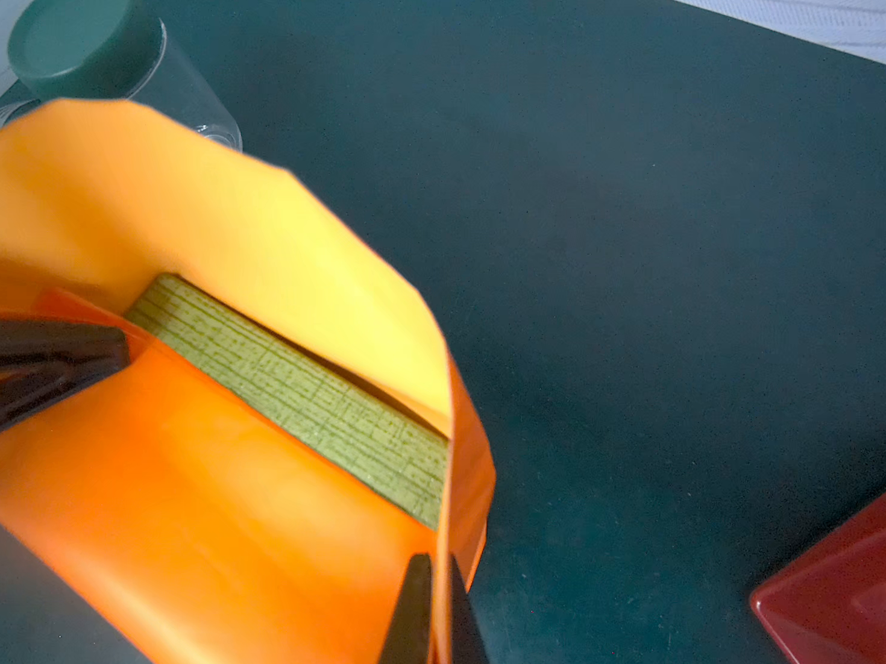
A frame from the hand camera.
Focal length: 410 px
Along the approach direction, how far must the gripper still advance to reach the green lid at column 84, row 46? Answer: 0.213 m
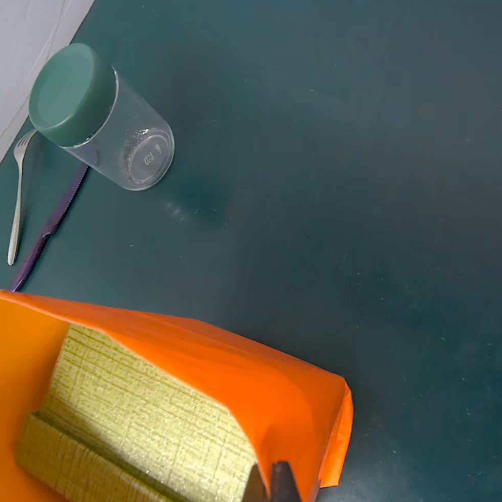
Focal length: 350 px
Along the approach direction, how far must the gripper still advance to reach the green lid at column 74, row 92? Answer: 0.270 m
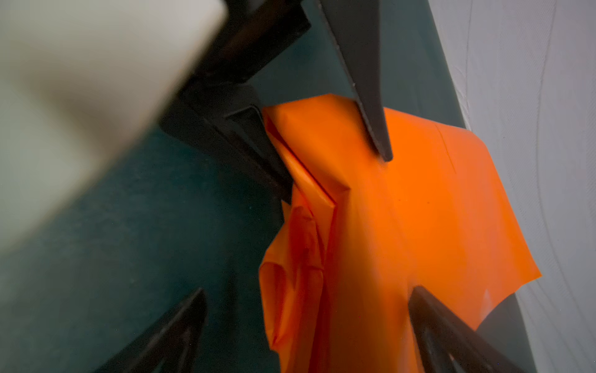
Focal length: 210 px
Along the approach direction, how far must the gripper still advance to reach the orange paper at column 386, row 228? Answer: 0.020 m
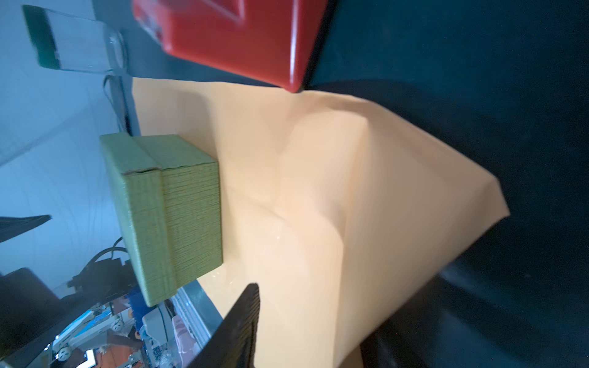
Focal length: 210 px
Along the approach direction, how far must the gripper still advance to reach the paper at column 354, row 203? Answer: 0.025 m
